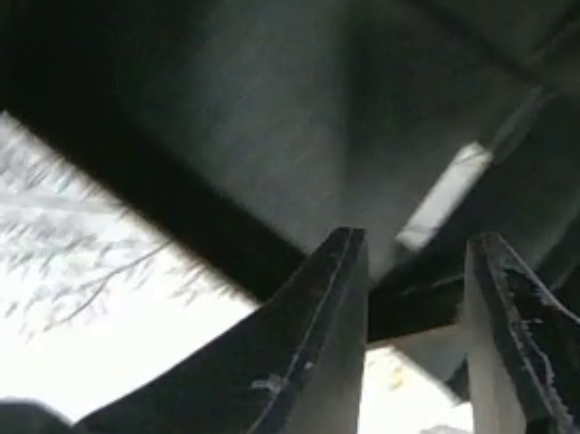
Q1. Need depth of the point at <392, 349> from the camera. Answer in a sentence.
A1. That's 24.0 cm.

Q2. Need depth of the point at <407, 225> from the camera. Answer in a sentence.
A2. That's 23.1 cm.

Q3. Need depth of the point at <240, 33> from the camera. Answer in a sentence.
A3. That's 23.1 cm.

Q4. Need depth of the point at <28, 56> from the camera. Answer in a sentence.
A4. That's 24.1 cm.

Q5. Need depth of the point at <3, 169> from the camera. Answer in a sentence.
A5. That's 25.6 cm.

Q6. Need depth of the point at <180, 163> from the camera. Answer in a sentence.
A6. That's 24.3 cm.

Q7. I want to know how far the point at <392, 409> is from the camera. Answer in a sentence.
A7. It's 24.3 cm away.

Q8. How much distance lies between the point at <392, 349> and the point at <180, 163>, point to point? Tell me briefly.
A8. About 7.2 cm, straight-line.

